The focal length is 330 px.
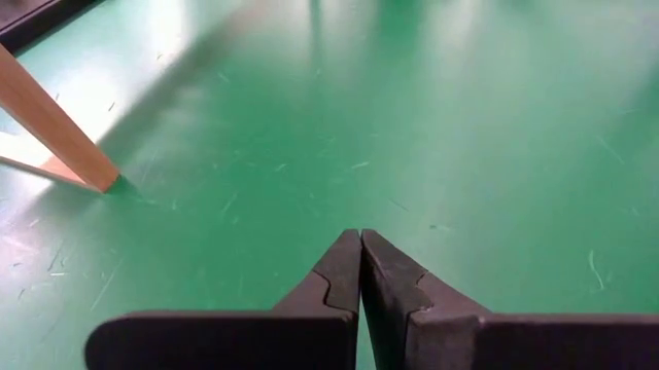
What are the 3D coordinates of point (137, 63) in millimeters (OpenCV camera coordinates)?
(-194, -124, 329)

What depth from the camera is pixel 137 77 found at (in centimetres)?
31.3

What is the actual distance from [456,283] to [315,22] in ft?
0.957

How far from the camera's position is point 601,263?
16.6cm

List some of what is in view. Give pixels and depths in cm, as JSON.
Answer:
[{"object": "shelf leg", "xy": [57, 135], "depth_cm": 19.4}]

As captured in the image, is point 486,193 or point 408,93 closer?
point 486,193

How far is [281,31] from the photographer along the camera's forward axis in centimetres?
33.7

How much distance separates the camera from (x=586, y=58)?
0.266 m

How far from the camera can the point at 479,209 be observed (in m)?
0.192

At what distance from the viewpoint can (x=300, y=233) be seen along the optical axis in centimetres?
19.4

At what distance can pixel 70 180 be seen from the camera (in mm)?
233

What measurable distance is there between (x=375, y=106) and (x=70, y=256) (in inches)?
8.86

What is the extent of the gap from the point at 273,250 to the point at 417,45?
0.739 ft

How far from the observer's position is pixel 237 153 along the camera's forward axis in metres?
0.238

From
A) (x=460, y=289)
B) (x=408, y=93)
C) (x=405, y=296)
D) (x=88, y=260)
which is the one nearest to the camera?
(x=405, y=296)

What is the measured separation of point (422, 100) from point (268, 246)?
0.519 ft

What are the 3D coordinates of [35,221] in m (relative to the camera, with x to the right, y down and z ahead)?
(-0.198, 0.022, 0.220)
